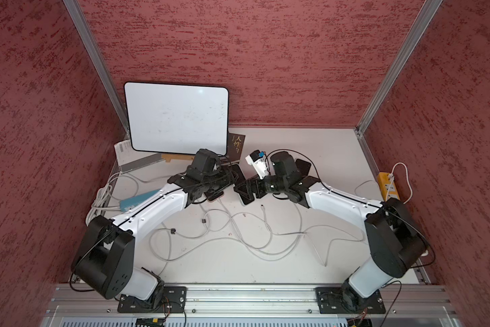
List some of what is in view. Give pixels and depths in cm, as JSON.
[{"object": "wooden board stand", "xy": [168, 157], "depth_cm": 109.1}, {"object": "grey flat box", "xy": [129, 160], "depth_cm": 108.8}, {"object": "dark book chinese title", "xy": [236, 141], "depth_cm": 116.0}, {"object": "aluminium base rail", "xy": [278, 302], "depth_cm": 76.5}, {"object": "white board black frame", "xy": [163, 118], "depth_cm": 100.7}]
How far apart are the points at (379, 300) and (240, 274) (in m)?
0.43
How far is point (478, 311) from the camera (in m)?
0.67
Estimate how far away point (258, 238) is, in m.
0.88
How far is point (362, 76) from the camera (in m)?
1.05
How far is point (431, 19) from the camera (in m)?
0.84
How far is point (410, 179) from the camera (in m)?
0.93
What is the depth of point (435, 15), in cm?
81.9
